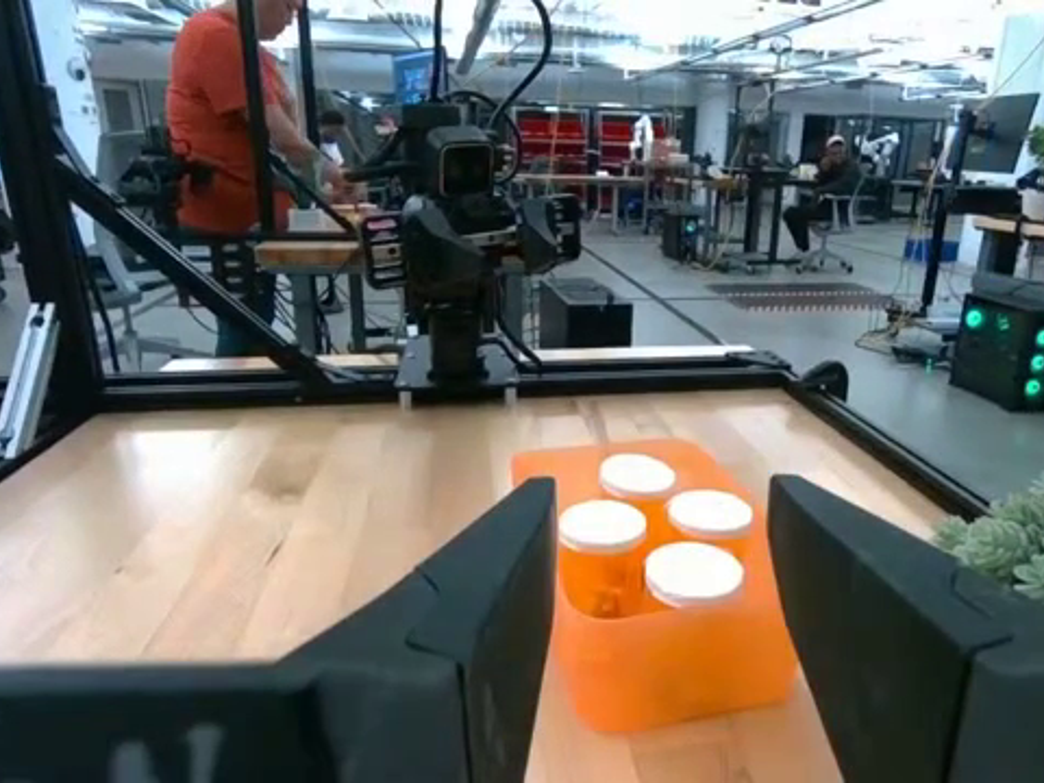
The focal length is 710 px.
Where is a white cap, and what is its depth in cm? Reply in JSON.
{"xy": [694, 575], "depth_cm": 32.9}
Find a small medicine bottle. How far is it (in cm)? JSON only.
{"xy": [599, 523], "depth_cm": 37.5}
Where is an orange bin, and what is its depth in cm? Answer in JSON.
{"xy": [662, 666], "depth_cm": 31.2}
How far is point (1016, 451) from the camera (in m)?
2.707
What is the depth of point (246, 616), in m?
0.395
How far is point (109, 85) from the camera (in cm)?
366.2
